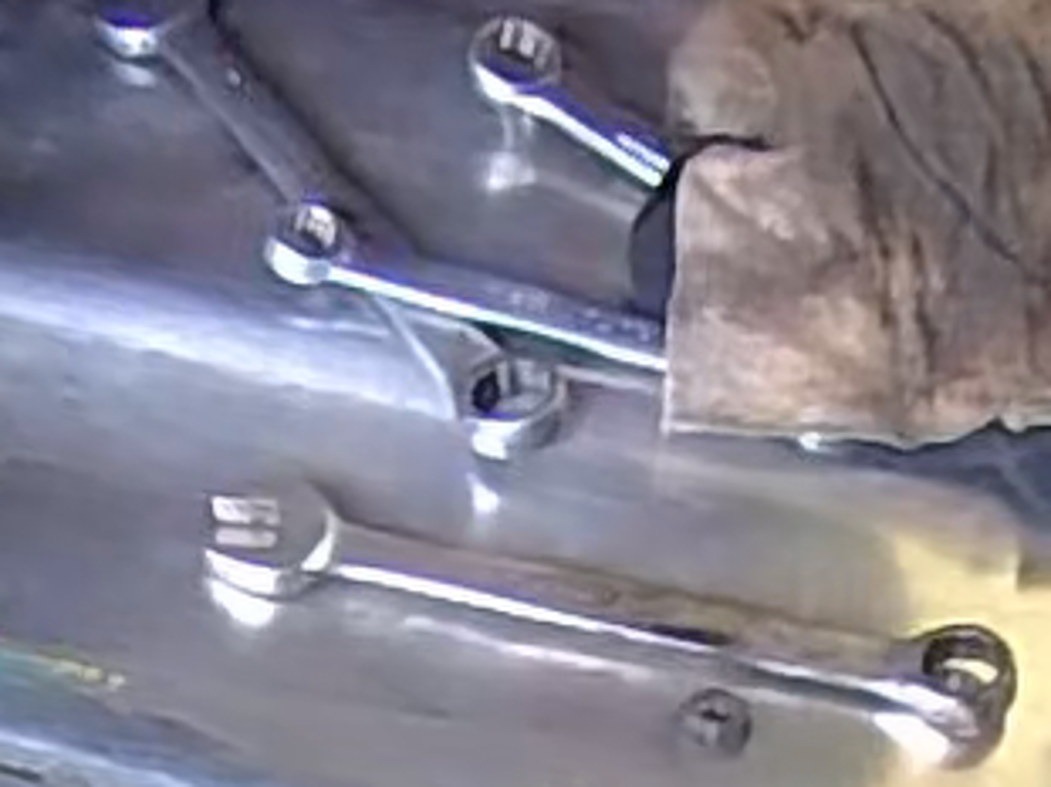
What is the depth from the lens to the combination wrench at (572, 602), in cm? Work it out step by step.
Opposite edges: (211, 526), (1014, 688)
True span across the line of sight ≈ 15.0 cm
Span in pixels = √((1014 − 211)² + (688 − 526)²) = 819 px
Focal length ≈ 1960 px
Distance = focal length × true span / span in pixels = 1960 × 15.0 / 819 = 35.9 cm
